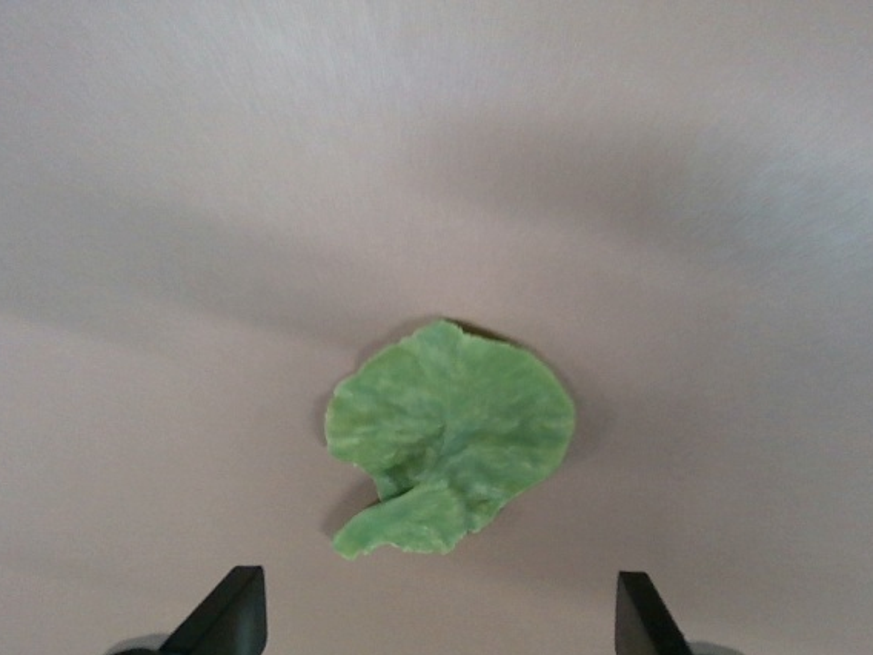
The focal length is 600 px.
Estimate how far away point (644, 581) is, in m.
0.143
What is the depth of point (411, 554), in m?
0.329
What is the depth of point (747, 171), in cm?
24.1
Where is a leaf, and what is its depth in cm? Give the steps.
Location: (455, 418)
Opposite edges: (366, 363), (491, 520)
Size in the image = √((491 - 366)² + (520 - 363)²) = 201 px
Actual size ≈ 10.4 cm
Distance from the camera = focal length × actual size / size in the image = 600 × 10.4 / 201 = 31.0 cm
